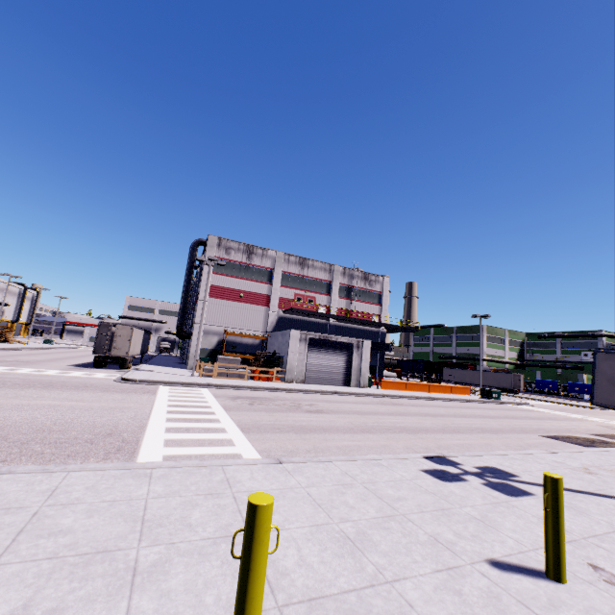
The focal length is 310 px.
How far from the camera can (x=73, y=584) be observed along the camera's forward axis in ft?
9.66

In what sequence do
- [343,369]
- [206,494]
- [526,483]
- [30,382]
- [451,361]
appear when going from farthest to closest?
[451,361] → [343,369] → [30,382] → [526,483] → [206,494]

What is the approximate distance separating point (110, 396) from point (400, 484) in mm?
13555

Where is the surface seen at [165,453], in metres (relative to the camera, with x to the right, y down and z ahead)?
(-3.47, 3.57, 7.54)

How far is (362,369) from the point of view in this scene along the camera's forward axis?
3122 cm

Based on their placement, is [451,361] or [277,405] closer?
[277,405]

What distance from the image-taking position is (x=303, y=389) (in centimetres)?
2380

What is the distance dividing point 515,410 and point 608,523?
25.2 meters

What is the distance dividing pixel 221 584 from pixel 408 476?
4.98 m

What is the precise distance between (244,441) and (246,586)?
7272 mm

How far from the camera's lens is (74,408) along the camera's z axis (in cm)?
1109

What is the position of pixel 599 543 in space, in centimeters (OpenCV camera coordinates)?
(451, 365, 475)

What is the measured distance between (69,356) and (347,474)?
43.9 m

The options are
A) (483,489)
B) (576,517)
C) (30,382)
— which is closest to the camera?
(576,517)

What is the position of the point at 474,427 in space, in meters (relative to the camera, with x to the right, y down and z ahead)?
(8.67, 6.22, 15.99)

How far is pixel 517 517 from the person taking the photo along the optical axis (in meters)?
5.36

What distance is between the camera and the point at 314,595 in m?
3.12

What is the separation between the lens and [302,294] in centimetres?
3841

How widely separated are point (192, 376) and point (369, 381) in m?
17.6

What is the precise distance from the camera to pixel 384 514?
4.98 m

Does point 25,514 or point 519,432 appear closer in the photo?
point 25,514

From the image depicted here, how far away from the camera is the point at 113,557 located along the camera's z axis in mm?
3363

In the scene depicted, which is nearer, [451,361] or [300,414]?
[300,414]
